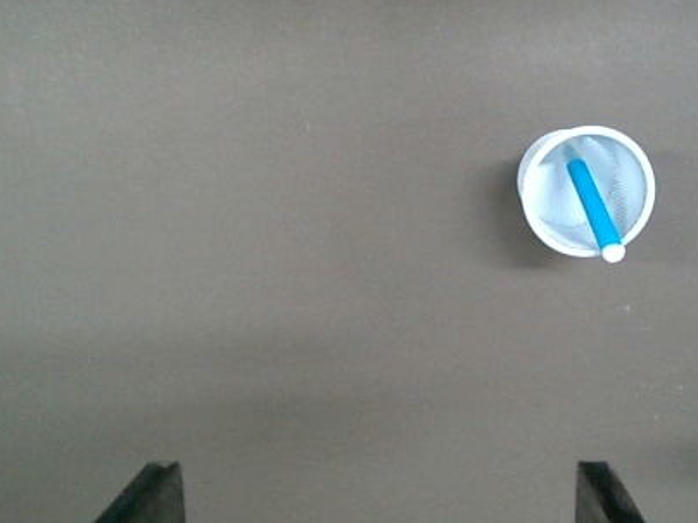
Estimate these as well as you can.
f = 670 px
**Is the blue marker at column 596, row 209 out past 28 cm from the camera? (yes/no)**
yes

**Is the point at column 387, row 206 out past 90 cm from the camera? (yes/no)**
no

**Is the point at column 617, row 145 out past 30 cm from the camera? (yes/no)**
yes

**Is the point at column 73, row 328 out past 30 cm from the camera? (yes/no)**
yes

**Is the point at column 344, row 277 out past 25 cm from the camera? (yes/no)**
yes

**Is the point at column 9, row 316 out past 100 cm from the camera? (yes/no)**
no

